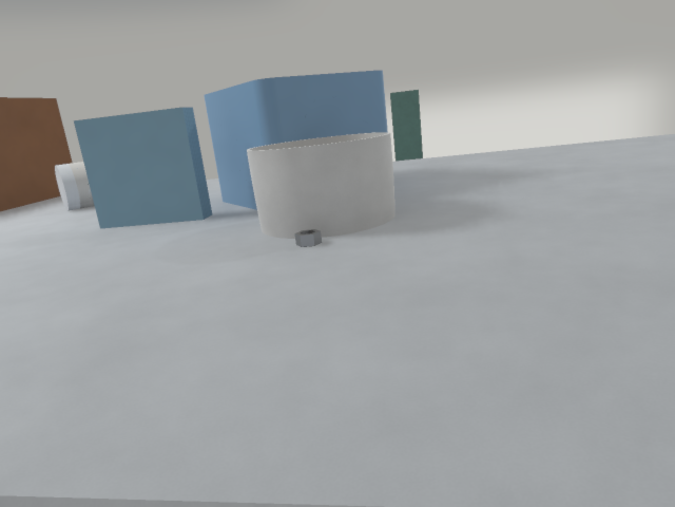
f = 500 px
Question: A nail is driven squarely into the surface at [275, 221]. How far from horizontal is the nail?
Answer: 3 deg.

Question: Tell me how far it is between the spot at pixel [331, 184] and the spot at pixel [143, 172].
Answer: 0.23 m.

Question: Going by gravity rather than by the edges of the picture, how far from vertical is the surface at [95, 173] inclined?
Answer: 0 deg.

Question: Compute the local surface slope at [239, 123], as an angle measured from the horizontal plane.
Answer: 90 deg.

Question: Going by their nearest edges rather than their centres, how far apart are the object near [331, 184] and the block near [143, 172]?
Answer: 0.09 m.

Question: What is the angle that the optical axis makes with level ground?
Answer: 16 deg.

